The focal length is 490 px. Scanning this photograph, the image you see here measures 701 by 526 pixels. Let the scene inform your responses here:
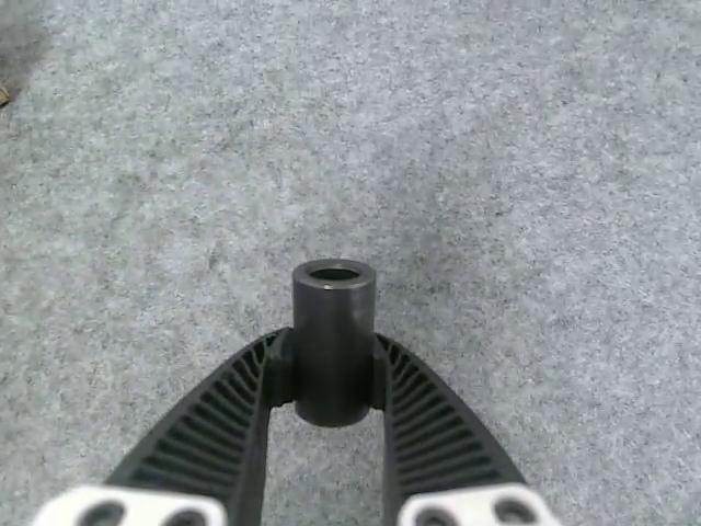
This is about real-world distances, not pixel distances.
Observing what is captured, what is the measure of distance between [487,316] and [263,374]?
15.2cm

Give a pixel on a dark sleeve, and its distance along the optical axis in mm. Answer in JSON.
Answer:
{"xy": [334, 308], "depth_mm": 118}

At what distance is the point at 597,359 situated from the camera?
232mm

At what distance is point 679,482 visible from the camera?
21.2 centimetres

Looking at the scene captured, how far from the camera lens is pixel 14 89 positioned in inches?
11.24

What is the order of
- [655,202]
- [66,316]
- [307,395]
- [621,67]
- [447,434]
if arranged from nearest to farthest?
[447,434] → [307,395] → [66,316] → [655,202] → [621,67]

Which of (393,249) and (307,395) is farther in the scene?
(393,249)

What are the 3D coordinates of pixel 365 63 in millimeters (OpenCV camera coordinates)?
(3, -121, 298)

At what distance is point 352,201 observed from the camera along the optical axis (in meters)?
0.261

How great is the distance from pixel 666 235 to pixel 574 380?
0.318ft

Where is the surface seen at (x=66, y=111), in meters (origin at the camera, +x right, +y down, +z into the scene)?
(-0.167, -0.086, 0.280)

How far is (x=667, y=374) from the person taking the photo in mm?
230

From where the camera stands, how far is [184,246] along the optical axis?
0.249m

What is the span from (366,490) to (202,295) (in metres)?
0.117

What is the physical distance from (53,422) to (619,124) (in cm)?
32.7

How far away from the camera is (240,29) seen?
306mm

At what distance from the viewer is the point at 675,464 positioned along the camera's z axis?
0.215m

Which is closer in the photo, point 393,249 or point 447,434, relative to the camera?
point 447,434
